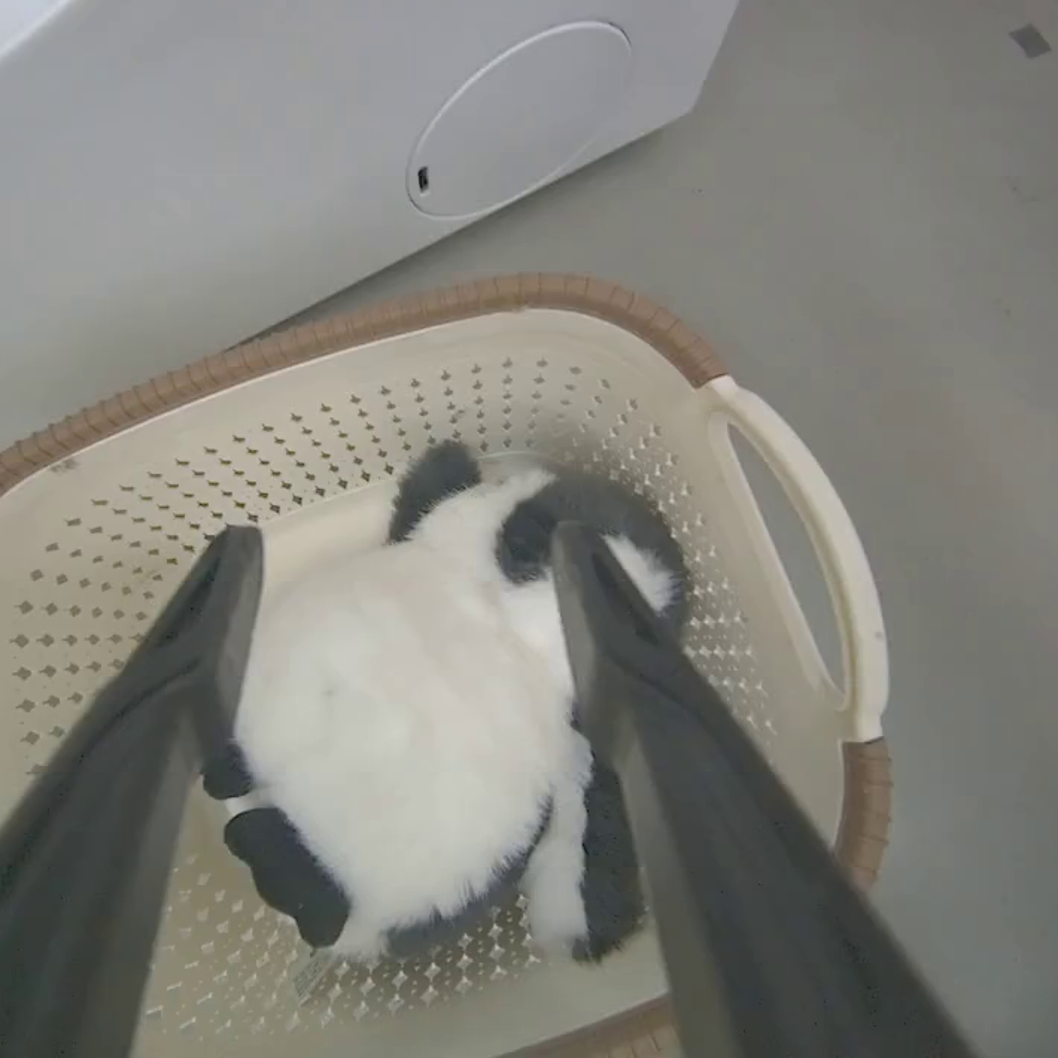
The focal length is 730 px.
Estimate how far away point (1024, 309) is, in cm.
37.2
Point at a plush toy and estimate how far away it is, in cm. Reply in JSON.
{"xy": [415, 702], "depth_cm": 25.0}
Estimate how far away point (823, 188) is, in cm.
39.5
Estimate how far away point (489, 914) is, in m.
0.253
